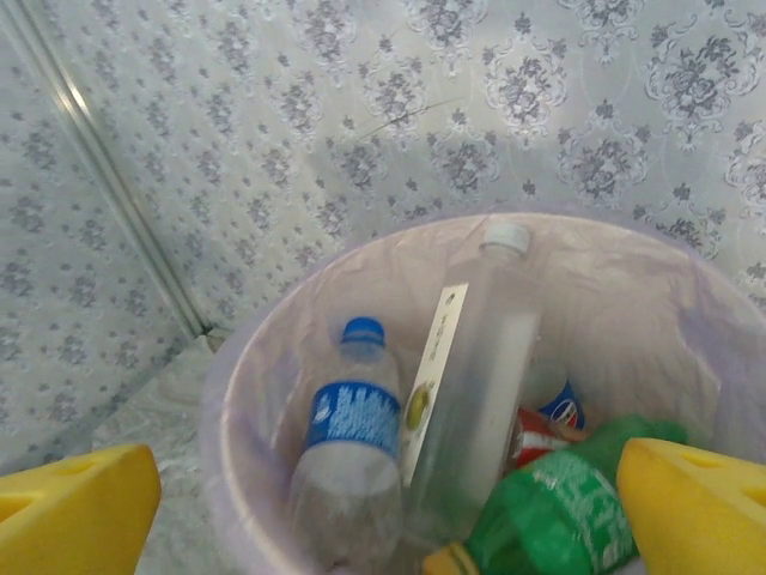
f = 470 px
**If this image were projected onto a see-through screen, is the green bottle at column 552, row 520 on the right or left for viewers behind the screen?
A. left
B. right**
A.

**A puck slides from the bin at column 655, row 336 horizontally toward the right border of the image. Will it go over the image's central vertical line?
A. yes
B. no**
B.

